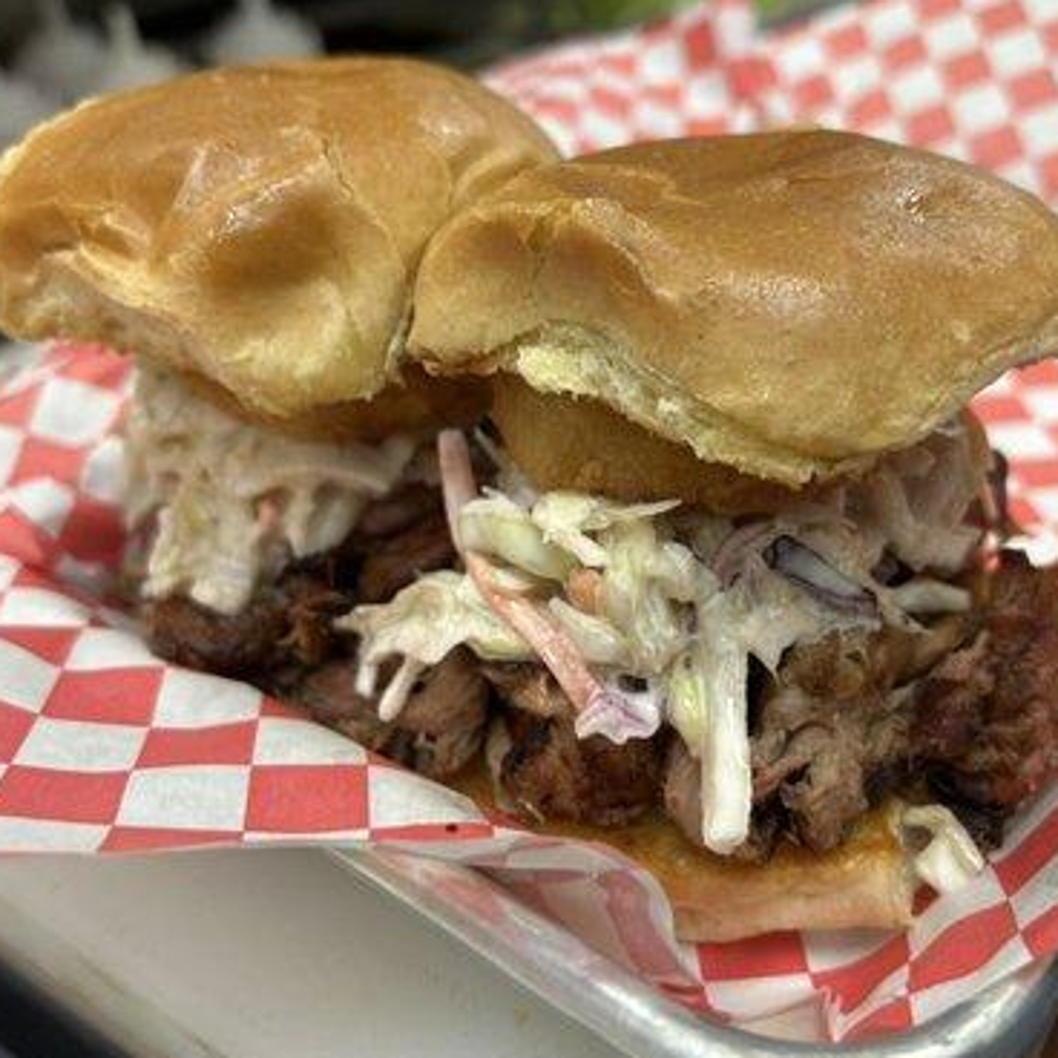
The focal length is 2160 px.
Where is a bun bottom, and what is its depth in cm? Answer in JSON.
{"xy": [757, 886], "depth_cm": 29.1}
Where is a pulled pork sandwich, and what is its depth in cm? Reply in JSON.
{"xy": [751, 518], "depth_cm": 29.6}
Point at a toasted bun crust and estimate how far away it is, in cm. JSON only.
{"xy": [760, 294], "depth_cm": 27.1}
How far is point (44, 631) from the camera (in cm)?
32.8
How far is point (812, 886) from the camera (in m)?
0.290
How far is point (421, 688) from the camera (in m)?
0.309
